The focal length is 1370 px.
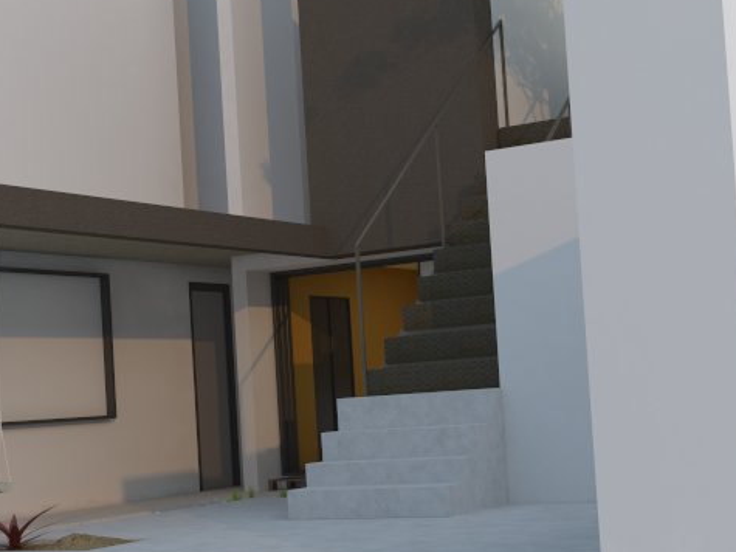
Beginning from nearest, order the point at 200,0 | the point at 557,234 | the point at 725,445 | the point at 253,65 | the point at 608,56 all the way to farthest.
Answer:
the point at 725,445 < the point at 608,56 < the point at 557,234 < the point at 253,65 < the point at 200,0

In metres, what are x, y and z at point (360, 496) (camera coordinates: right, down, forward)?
(-0.04, 1.33, 8.26)

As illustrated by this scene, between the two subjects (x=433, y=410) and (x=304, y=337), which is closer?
(x=433, y=410)

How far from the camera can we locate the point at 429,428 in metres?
8.48

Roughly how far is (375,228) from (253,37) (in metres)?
2.72

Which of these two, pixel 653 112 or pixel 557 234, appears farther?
pixel 557 234

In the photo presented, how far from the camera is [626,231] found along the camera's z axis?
3900 millimetres

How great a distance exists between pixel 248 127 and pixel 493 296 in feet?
14.6

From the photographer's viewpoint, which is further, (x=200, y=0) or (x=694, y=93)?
(x=200, y=0)

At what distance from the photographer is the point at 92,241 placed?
11.3 metres

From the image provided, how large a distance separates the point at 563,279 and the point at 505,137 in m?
3.19

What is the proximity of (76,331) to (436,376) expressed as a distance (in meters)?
4.25

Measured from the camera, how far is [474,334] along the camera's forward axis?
922 cm

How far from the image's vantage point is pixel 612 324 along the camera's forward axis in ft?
12.8

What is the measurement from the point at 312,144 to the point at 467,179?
1.60 meters

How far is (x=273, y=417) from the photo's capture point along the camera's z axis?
13.0m

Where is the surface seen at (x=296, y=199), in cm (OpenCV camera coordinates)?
(-69, -75, 1367)

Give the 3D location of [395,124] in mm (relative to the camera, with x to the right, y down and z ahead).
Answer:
(245, -1277, 11678)

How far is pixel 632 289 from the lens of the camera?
3881 millimetres

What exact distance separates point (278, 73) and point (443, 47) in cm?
264

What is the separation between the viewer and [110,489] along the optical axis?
12.3m

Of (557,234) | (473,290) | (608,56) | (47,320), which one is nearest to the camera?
(608,56)

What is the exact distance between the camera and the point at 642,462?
384 cm
